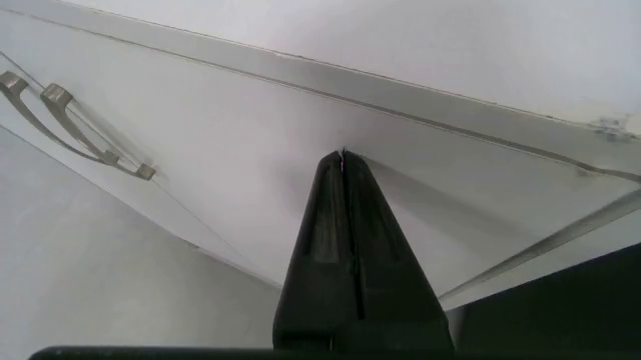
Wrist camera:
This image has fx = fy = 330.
Compute the depth of the spot at (152,302) in camera coordinates. Use centimetres. 80.7cm
What's the distance from my viewpoint to the spot at (151,292) in centimetres? 81.7cm
What's the distance to the spot at (137,236) from the camera position in centimetres? 88.3cm
please estimate depth for the spot at (77,333)
Use centimetres. 76.0cm
Report the point-to-point distance between the spot at (151,292) and the spot at (143,332). Use centimetres. 9.2cm
How far away does the spot at (143,332) sit from the point where this was shot in centimetres? 77.5cm
please estimate depth for the spot at (83,341)
Use centimetres. 75.6cm
